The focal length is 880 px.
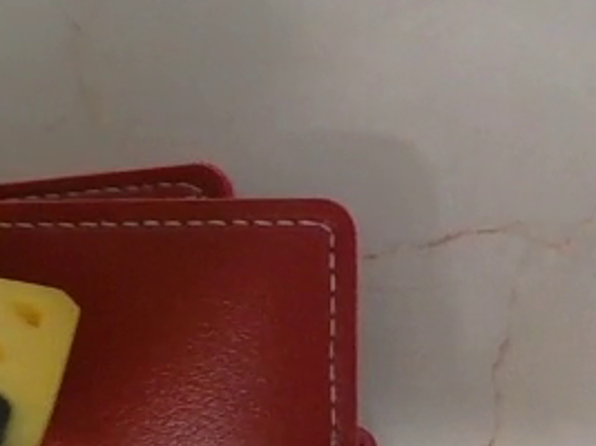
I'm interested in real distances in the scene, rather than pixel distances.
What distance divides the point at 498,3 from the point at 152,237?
61 mm

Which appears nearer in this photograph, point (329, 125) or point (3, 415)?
point (3, 415)

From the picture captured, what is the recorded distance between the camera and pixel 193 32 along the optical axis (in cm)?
13.5

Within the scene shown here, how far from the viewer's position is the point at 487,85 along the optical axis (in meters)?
0.131

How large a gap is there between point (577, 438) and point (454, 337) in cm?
2.6

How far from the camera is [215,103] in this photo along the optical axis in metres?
0.135

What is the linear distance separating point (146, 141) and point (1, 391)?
61 millimetres

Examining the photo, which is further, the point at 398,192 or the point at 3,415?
the point at 398,192

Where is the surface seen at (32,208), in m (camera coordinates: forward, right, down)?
(0.122, -0.035, -0.002)

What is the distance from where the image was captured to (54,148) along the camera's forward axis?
138mm

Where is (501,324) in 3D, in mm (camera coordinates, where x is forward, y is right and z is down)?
(133, 32, 16)

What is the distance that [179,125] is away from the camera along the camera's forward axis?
136mm

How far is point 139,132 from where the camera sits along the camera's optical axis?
0.137 metres

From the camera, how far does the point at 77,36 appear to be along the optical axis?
137 mm

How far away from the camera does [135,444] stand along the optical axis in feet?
0.392

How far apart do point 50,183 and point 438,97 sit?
0.059m

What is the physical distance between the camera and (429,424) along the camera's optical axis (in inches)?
5.31

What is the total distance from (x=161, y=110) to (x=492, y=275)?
5.6 cm

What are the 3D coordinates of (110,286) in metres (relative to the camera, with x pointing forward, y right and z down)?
(0.119, -0.024, 0.009)

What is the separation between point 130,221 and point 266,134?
0.027 m
